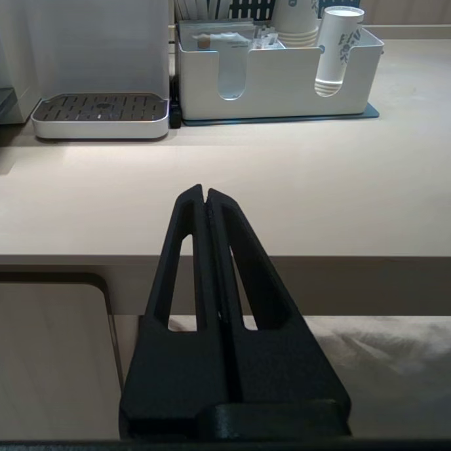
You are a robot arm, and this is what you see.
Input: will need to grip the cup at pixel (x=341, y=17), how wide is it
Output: 4.7 cm
